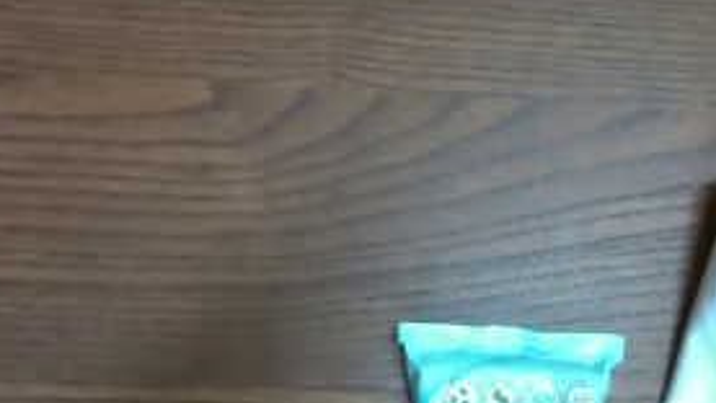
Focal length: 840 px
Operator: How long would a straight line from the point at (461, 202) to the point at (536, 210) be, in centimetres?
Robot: That's roughly 3.1 cm.
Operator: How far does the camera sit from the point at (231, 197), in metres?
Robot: 0.351 m.
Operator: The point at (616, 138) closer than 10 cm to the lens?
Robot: no
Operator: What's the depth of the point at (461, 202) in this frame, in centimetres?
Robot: Around 34.7 cm.
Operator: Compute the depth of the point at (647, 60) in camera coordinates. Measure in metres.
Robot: About 0.356 m.
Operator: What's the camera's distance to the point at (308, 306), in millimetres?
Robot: About 340 mm.
